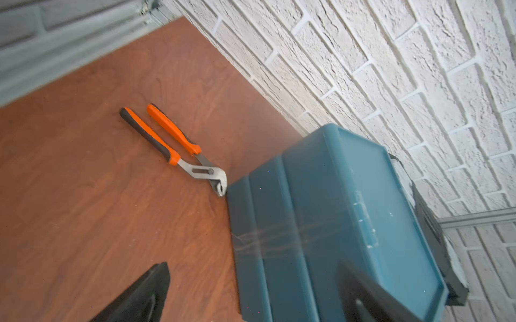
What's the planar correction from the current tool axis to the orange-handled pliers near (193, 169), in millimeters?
It's 111 mm to the left and 67 mm down in the gripper's frame.
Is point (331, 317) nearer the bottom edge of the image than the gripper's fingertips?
Yes.
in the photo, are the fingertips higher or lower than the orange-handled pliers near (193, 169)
In the photo, the fingertips appear lower than the orange-handled pliers near (193, 169).
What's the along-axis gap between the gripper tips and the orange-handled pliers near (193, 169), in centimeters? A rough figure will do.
The orange-handled pliers near (193, 169) is 22 cm ahead.
